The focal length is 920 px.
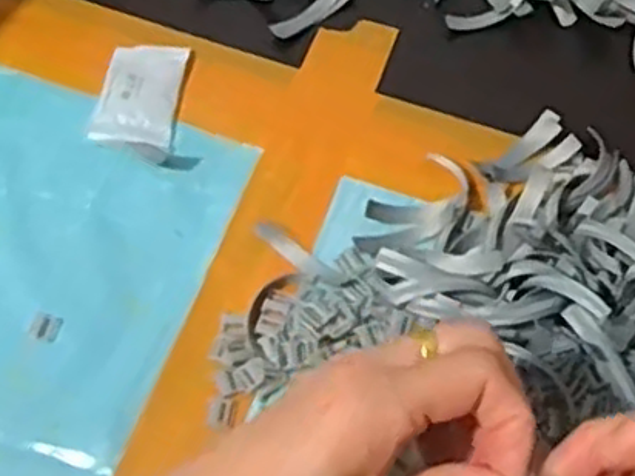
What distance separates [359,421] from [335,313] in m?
0.125

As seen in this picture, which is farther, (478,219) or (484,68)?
(484,68)

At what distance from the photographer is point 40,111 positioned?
47.1cm

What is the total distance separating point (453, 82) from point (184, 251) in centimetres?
16.9

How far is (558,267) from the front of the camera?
404mm

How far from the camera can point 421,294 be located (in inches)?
15.76

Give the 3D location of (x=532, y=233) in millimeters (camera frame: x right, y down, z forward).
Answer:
(99, -2, 418)

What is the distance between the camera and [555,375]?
390 mm

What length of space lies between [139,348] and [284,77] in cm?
16.7

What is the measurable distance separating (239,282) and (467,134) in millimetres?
140

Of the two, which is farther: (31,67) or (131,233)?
(31,67)

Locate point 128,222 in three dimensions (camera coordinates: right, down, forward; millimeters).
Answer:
(-89, -8, 443)

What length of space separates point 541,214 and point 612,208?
0.033 meters

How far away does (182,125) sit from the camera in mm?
472

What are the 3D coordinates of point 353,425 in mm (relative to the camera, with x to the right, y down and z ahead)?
(11, 57, 286)

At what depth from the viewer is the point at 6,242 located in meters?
0.435

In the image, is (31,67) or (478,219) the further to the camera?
(31,67)

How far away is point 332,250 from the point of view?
0.437 metres

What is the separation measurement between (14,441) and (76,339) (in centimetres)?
4.8

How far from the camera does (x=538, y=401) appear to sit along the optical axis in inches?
15.18

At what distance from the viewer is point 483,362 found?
0.974 feet
